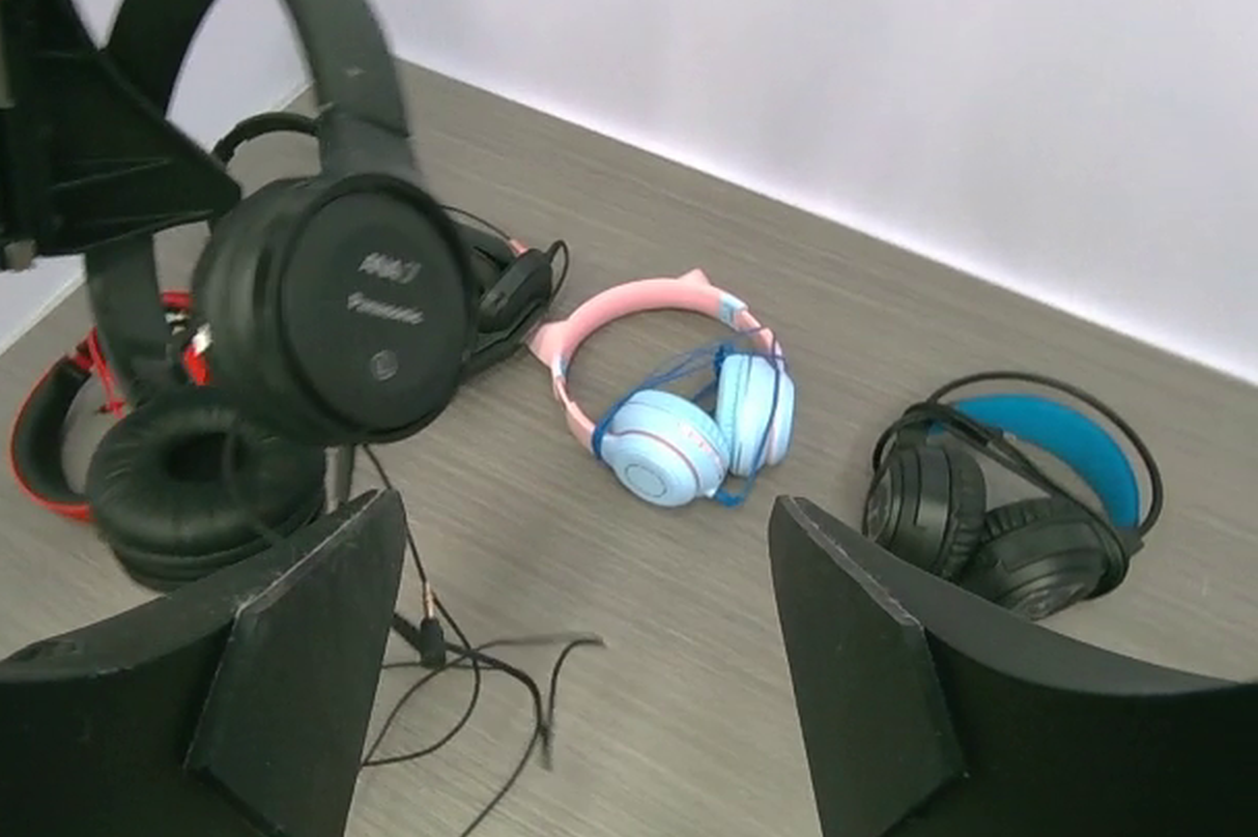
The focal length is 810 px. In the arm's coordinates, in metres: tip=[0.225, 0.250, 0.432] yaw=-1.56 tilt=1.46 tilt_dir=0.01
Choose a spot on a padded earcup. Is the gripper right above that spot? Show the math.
Padded earcup: at (1043, 554)
Going straight down, the gripper lands at: (602, 820)
Offset right in the picture ≈ 0.270 m
Offset up in the picture ≈ 0.135 m
Picture right, in the arm's axes = (cos(yaw), sin(yaw)) = (cos(-1.56), sin(-1.56)) = (0.011, -1.000)
Picture up, in the arm's axes = (-sin(yaw), cos(yaw)) = (1.000, 0.011)
Move = offset right * picture right + offset up * picture up = 0.270 * (0.011, -1.000) + 0.135 * (1.000, 0.011) = (0.138, -0.269) m
Target = tip + move = (0.225, 0.250) + (0.138, -0.269) = (0.363, -0.019) m
Length of the move = sqrt(0.138^2 + (-0.269)^2) = 0.302 m
Lined up (within 0.02 m)? 0.302 >= 0.02, so no
